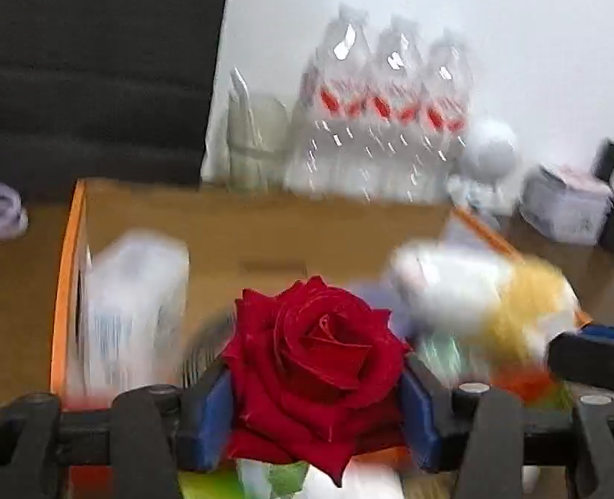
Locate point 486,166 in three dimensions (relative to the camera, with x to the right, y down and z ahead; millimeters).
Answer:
(215, -98, 640)

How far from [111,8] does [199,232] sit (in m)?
0.223

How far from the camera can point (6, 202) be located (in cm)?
46.5

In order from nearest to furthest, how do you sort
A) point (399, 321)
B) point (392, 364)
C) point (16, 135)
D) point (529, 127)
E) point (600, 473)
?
point (600, 473) < point (392, 364) < point (399, 321) < point (16, 135) < point (529, 127)

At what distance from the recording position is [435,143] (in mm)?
634

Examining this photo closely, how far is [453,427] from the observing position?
101mm

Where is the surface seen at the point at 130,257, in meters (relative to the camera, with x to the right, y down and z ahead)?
(-0.095, 0.005, 0.291)

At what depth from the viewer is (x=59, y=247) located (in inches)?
17.31

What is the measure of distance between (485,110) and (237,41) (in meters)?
0.326

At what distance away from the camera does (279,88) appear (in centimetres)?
62.7

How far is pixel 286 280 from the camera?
1.526 feet

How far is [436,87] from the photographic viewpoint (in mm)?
610

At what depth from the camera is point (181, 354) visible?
0.324m

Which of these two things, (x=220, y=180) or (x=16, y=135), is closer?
(x=16, y=135)

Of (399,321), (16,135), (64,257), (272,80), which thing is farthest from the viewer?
(272,80)

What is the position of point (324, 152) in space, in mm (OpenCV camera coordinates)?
(20, -109, 624)

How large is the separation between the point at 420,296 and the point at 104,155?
0.337m

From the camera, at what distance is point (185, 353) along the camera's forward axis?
0.315 meters

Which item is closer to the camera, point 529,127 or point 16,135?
point 16,135

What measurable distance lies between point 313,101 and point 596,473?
55.4cm

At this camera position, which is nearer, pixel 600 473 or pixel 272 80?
pixel 600 473

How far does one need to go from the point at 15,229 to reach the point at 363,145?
38.2 cm

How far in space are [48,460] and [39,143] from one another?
1.563ft
